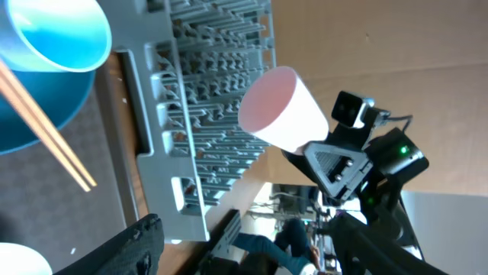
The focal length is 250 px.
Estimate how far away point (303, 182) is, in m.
0.993
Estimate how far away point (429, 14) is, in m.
0.714
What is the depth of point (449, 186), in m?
0.813
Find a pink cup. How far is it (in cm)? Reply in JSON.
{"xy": [282, 117], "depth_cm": 22.2}
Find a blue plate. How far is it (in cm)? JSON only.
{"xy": [59, 90], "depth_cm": 24.8}
